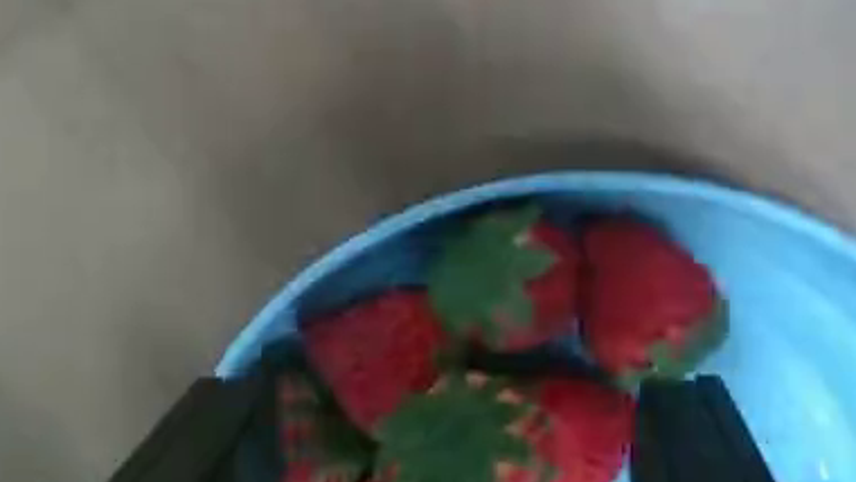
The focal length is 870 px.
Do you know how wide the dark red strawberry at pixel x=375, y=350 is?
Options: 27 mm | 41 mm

27 mm

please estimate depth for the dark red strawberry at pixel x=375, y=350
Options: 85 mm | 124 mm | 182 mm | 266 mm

182 mm

